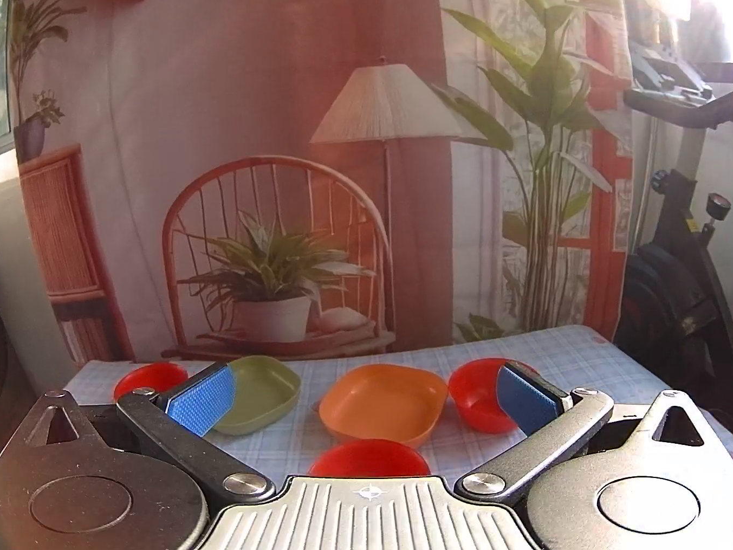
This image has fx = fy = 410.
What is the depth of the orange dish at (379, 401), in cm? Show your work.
True span ~ 15.0 cm
Edges: (322, 398), (441, 409)
Span in the image = sqrt((441 - 322)**2 + (409 - 398)**2) = 120 px
Distance = focal length * true span / span in the image = 410 * 15.0 / 120 = 51.2 cm
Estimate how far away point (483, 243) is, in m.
0.714
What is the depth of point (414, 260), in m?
0.723
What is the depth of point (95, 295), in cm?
69.5
